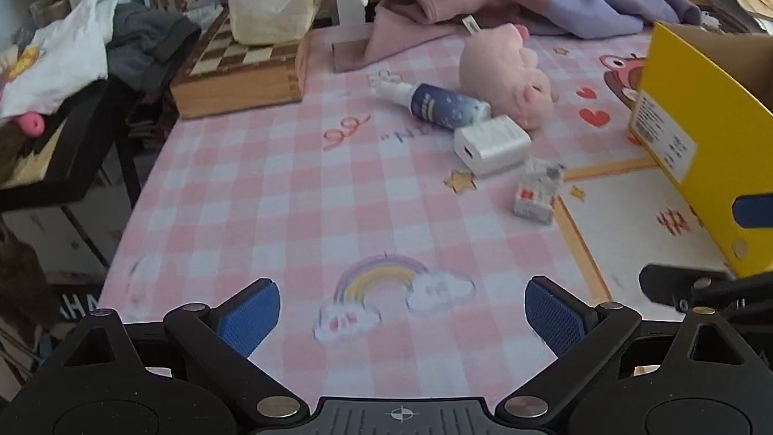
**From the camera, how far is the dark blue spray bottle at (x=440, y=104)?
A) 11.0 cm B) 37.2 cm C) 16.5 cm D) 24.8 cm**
B

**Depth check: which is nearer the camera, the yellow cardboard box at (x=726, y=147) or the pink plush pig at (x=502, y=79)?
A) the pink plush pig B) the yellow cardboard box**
B

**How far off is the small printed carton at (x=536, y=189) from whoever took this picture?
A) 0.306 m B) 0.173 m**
A

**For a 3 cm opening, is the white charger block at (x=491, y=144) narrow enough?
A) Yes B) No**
B

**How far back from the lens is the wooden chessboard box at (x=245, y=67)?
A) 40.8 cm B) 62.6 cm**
A

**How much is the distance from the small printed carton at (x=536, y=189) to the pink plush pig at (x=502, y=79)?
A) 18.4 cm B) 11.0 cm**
B

